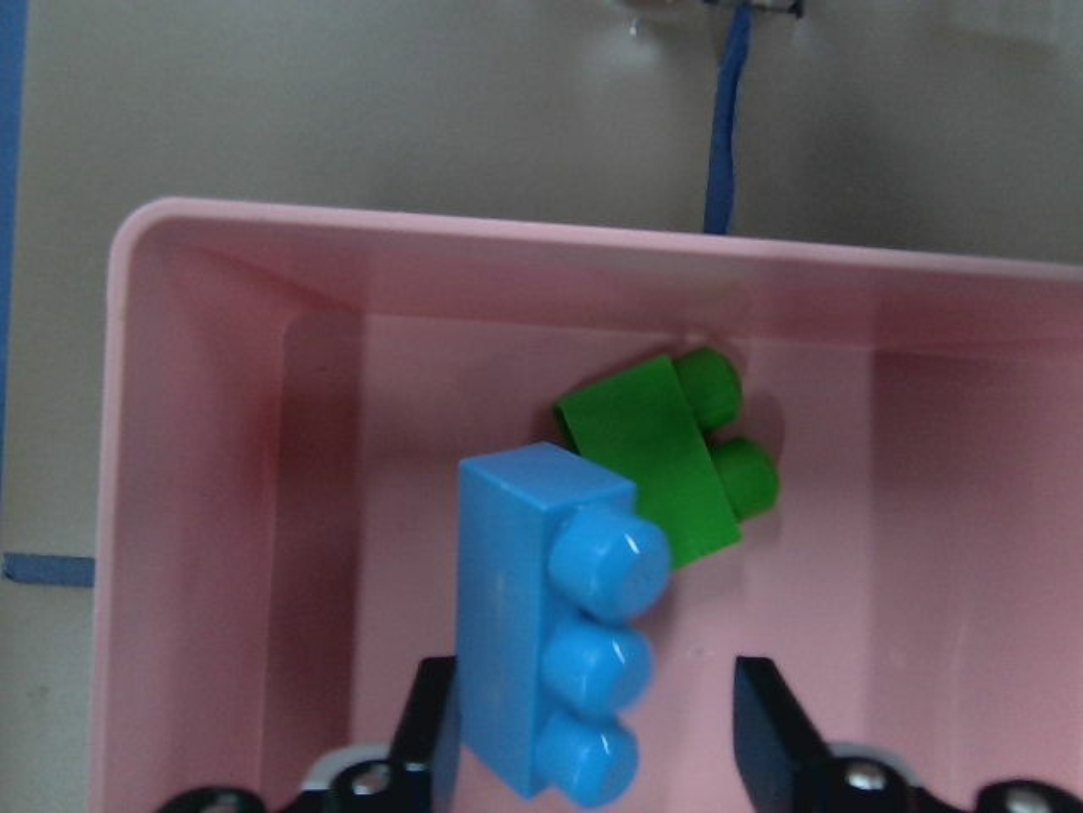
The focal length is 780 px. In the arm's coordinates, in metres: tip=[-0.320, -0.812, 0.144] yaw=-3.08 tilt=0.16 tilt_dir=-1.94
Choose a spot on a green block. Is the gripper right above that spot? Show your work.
Green block: pixel (637, 422)
Going straight down, the gripper lands at: (590, 655)
Error right in the image ≈ 0.026 m
Error up in the image ≈ 0.057 m
Image right, in the arm's axes = (cos(yaw), sin(yaw)) = (cos(-3.08), sin(-3.08)) = (-0.998, -0.062)
Image up, in the arm's axes = (-sin(yaw), cos(yaw)) = (0.062, -0.998)
Move = error right × image right + error up × image up = 0.026 × (-0.998, -0.062) + 0.057 × (0.062, -0.998) = (-0.022, -0.058) m
Goal = tip + move = (-0.320, -0.812) + (-0.022, -0.058) = (-0.342, -0.870) m
Distance to move = √((-0.022)² + (-0.058)²) = 0.062 m
Lined up (within 0.02 m)? 0.062 ≥ 0.02, so no
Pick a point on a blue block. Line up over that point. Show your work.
Blue block: pixel (562, 563)
Going straight down, the gripper lands at: (590, 655)
Error right in the image ≈ -0.007 m
Error up in the image ≈ 0.021 m
Image right, in the arm's axes = (cos(yaw), sin(yaw)) = (cos(-3.08), sin(-3.08)) = (-0.998, -0.062)
Image up, in the arm's axes = (-sin(yaw), cos(yaw)) = (0.062, -0.998)
Move = error right × image right + error up × image up = -0.007 × (-0.998, -0.062) + 0.021 × (0.062, -0.998) = (0.008, -0.021) m
Goal = tip + move = (-0.320, -0.812) + (0.008, -0.021) = (-0.312, -0.833) m
Distance to move = √(0.008² + (-0.021)²) = 0.022 m
Lined up already (within 0.02 m)? 0.022 ≥ 0.02, so no
